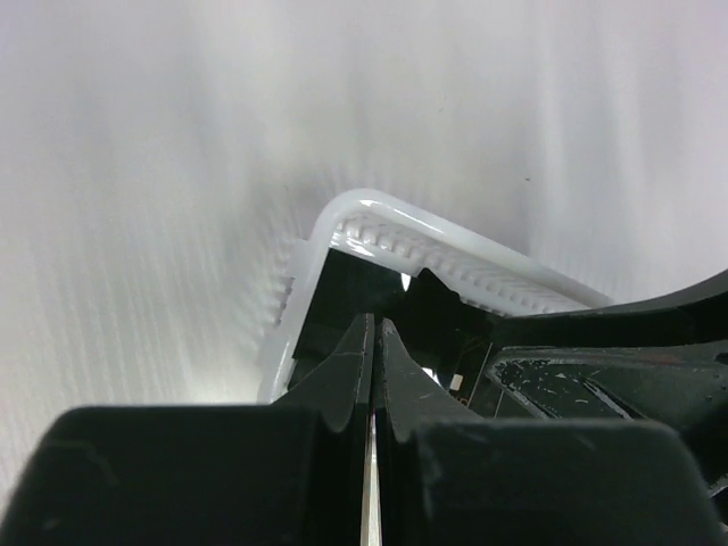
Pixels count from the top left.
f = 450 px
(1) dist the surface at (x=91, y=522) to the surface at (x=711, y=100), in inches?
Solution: Estimated: 17.2 inches.
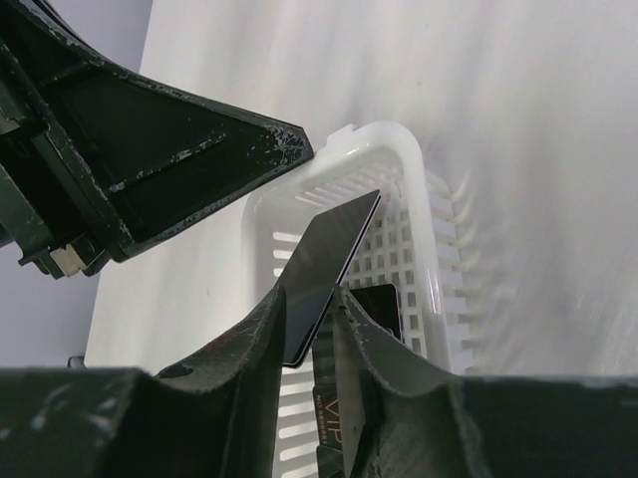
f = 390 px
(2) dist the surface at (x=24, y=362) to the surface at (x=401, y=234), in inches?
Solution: Estimated: 24.9 inches.
